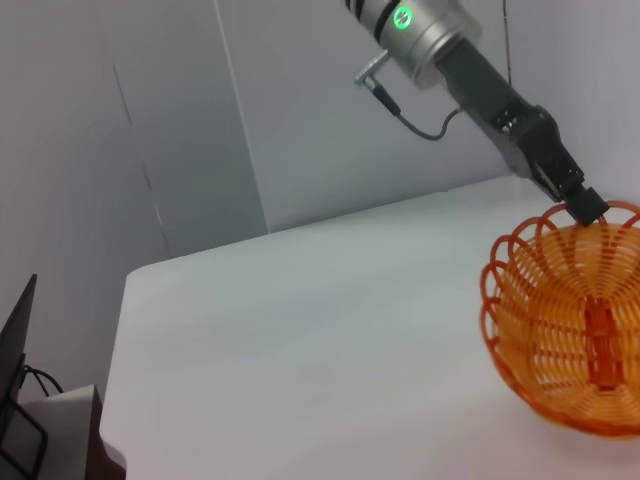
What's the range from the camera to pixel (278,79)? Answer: About 82.2cm.
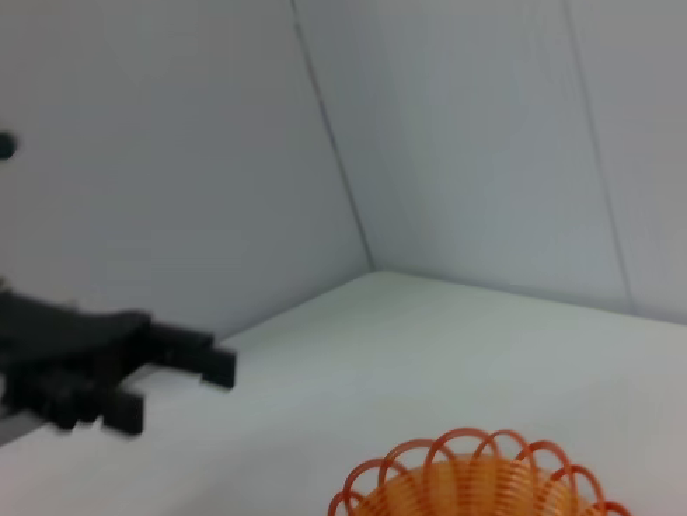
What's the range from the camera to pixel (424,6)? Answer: About 73.7cm.
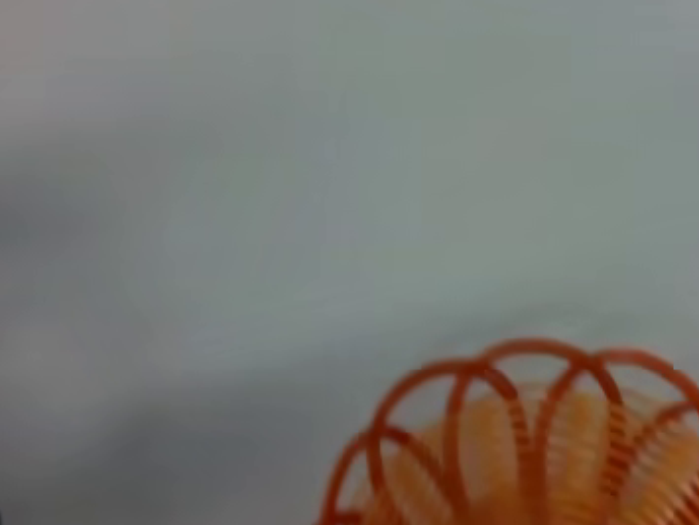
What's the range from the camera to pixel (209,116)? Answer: About 44.2cm.
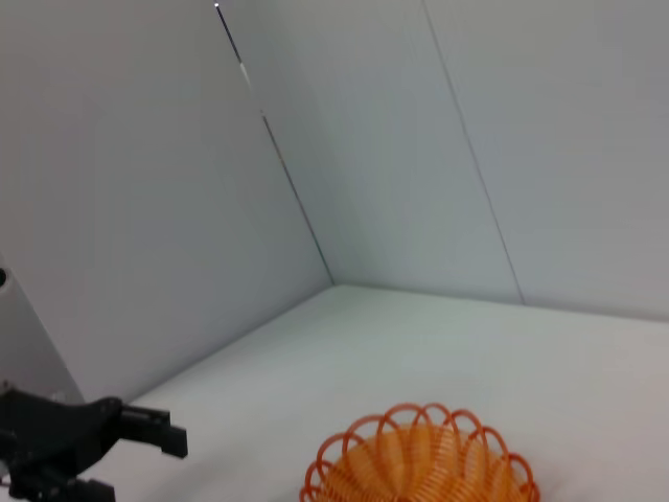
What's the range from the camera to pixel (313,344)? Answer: About 79.1cm.
